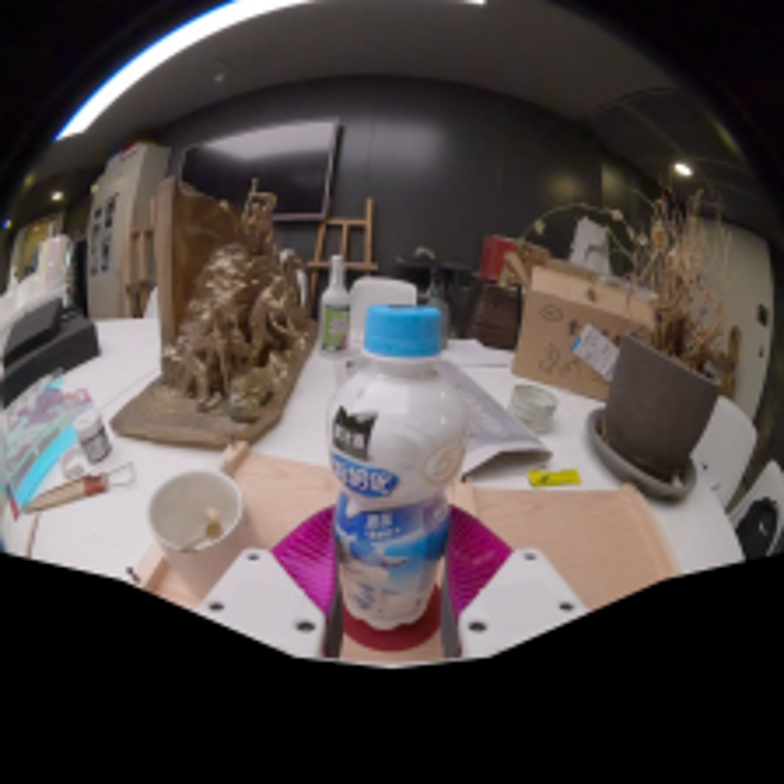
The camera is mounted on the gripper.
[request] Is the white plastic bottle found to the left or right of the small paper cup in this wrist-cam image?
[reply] Right
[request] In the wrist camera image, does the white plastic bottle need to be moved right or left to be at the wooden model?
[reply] Left
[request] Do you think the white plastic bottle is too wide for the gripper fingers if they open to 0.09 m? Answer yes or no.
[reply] No
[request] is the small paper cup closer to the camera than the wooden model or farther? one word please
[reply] Closer
